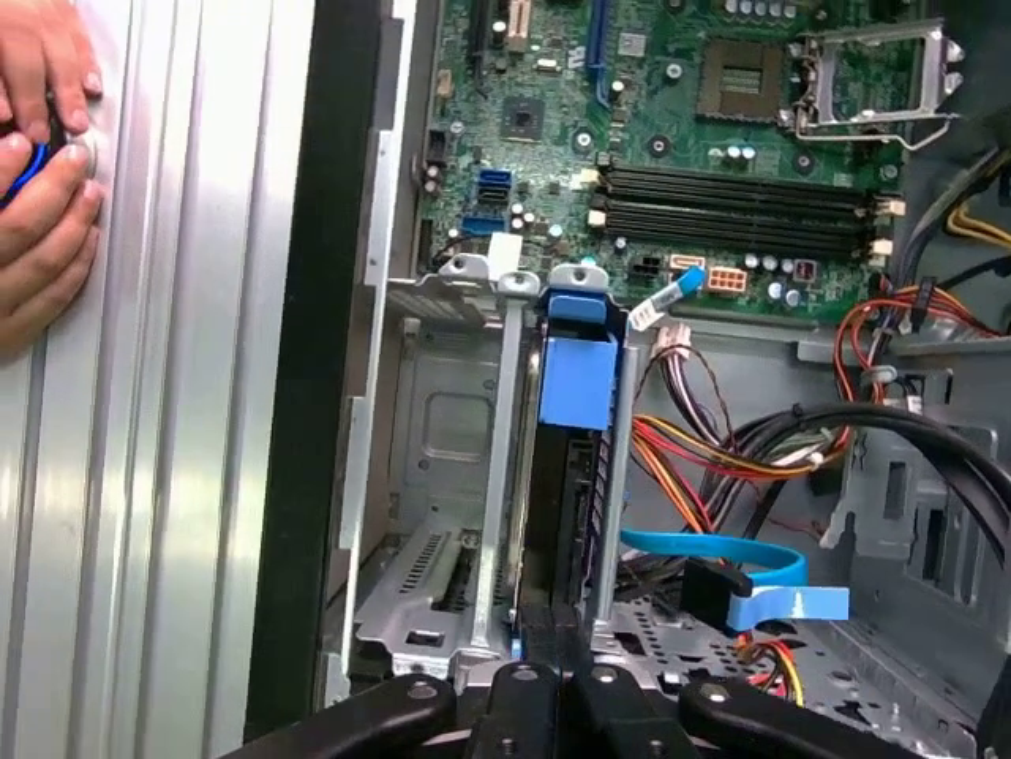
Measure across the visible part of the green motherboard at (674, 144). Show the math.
Actual span ≈ 24.3 cm
Endpoints: (430, 123), (901, 165)
Span in pixels = sqrt((901 - 430)^2 + (165 - 123)^2) = 473 px
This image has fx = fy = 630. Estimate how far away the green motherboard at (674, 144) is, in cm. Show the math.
Distance = focal length * actual span / span in pixels = 630 * 24.3 / 473 = 32.4 cm
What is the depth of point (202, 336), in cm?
35.1
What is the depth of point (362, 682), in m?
0.18
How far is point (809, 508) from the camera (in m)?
0.34
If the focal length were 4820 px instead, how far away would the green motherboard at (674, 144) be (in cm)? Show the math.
Distance = focal length * actual span / span in pixels = 4820 * 24.3 / 473 = 247.6 cm
